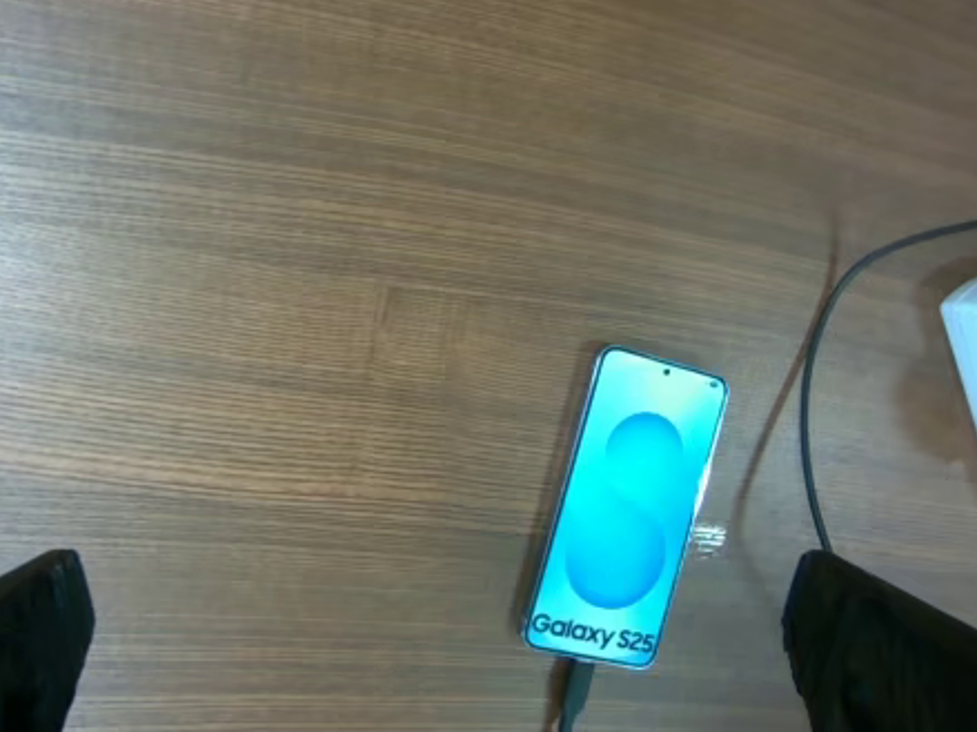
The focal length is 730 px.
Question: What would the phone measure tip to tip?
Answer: 0.144 metres.

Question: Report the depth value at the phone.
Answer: 0.341 metres.

